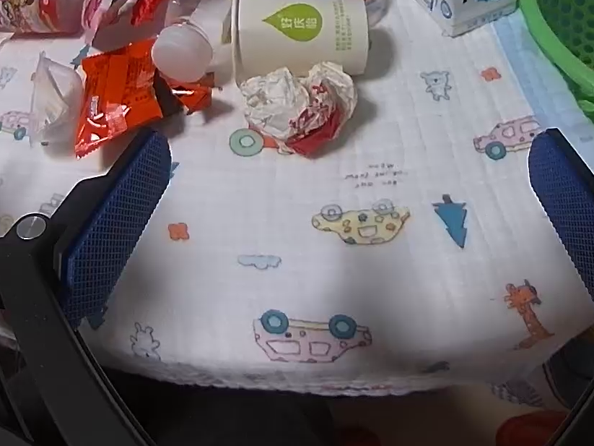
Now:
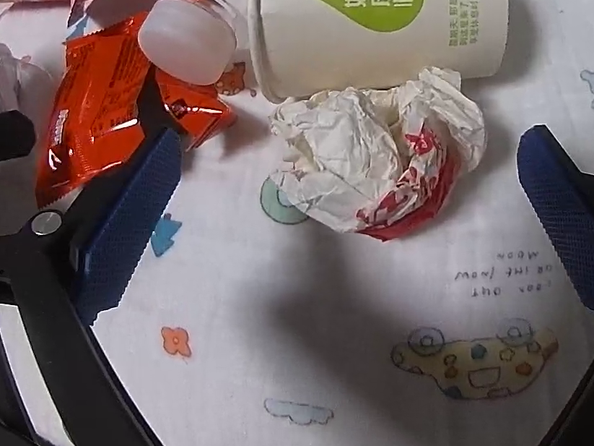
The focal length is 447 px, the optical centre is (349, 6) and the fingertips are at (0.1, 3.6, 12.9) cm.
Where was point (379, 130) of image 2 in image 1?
[299, 85]
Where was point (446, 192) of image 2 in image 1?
[336, 127]
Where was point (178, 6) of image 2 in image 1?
[180, 30]
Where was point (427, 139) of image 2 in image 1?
[323, 88]
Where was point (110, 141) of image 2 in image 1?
[137, 110]
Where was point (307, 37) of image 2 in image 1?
[261, 43]
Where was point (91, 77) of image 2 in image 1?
[110, 79]
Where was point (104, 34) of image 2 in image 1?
[112, 54]
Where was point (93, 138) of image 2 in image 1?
[124, 108]
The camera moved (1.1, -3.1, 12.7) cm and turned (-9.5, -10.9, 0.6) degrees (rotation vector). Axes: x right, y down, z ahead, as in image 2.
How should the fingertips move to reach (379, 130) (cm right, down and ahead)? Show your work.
Same point in image 1: (299, 85)
Lens distortion: small
With the camera's turn undone = (299, 85) rotated by (9.5, 10.9, -0.6) degrees = (385, 10)
Shift in y = 10 - 130 = -120 px
Pixels from centre = 10 - 6 = 4 px
Depth = (focal length × move down - pixels from centre × move ahead) / shift = (447 × (-3.1) - 4 × 12.7) / (-120) = (-1385.7 - 50.8) / (-120) = -1436.5 / (-120) = 12.0 cm
Right of the camera = (x - centre x) × depth / focal length = (379 - 349) × 12.0 / 447 = 0.8 cm
Down from the camera = (y - centre y) × depth / focal length = (130 - 6) × 12.0 / 447 = 3.3 cm
Offset = (right, down, depth) - fingertips = (0.8, 3.3, 12.0) - (0.1, 3.6, 12.9) = (0.7, -0.3, -0.9) cm
If I closed now, would that point be between the fingertips? yes
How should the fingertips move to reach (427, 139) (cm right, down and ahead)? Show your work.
Same point in image 1: (323, 88)
Lens distortion: small
With the camera's turn undone = (323, 88) rotated by (9.5, 10.9, -0.6) degrees = (409, 13)
Shift in y = 13 - 139 = -126 px
Pixels from centre = 13 - 6 = 7 px
Depth = (focal length × move down - pixels from centre × move ahead) / shift = (447 × (-3.1) - 7 × 12.7) / (-126) = (-1385.7 - 88.9) / (-126) = -1474.6 / (-126) = 11.7 cm
Right of the camera = (x - centre x) × depth / focal length = (427 - 349) × 11.7 / 447 = 2.0 cm
Down from the camera = (y - centre y) × depth / focal length = (139 - 6) × 11.7 / 447 = 3.5 cm
Offset = (right, down, depth) - fingertips = (2.0, 3.5, 11.7) - (0.1, 3.6, 12.9) = (1.9, -0.1, -1.2) cm
If I closed now, would that point be between the fingertips? maybe
